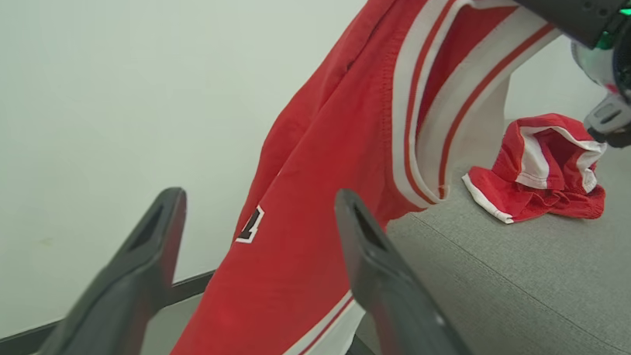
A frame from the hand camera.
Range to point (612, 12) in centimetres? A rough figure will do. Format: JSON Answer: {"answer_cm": 16}
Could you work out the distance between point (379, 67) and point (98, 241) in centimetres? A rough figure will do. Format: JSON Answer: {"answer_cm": 50}
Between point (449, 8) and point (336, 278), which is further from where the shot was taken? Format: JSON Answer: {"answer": "point (336, 278)"}
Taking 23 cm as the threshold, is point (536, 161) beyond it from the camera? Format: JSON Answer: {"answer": true}
